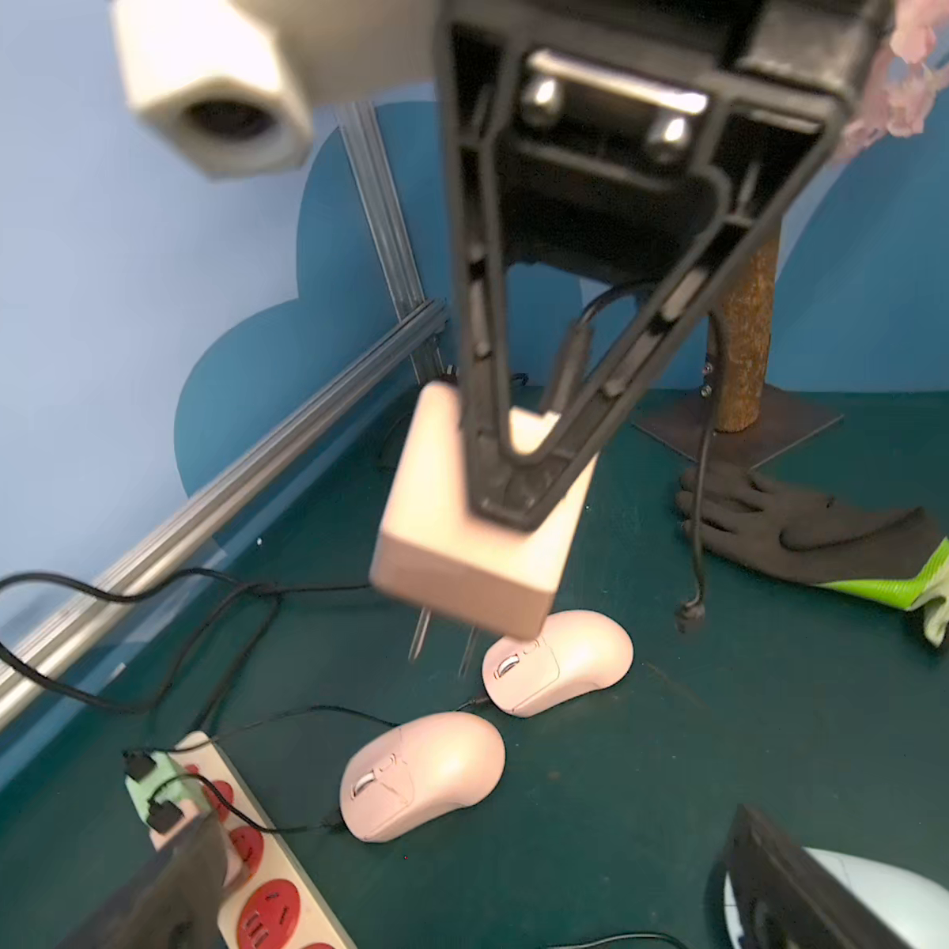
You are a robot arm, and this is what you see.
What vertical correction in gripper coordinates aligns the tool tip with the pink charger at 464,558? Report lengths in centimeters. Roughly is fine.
3 centimeters up.
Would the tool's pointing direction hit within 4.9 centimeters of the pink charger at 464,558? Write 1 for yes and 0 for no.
1
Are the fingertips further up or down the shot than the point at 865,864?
Up.
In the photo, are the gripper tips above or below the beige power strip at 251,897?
Above.
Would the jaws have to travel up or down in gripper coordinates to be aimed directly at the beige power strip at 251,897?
Down.
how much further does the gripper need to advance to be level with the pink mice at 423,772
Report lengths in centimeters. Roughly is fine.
Roughly 15 centimeters.
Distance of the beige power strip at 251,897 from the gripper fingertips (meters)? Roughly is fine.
Roughly 0.27 meters.
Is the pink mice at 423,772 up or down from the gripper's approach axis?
Down.
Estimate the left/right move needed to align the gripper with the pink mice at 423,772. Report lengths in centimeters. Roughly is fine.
3 centimeters to the left.
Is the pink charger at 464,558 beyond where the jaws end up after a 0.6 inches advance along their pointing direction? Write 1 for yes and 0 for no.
1
